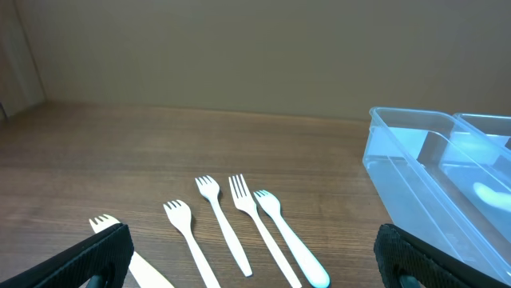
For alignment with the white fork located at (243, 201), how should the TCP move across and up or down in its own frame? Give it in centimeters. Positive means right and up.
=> -1.6, -15.2
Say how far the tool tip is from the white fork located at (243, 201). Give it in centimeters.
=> 26.2
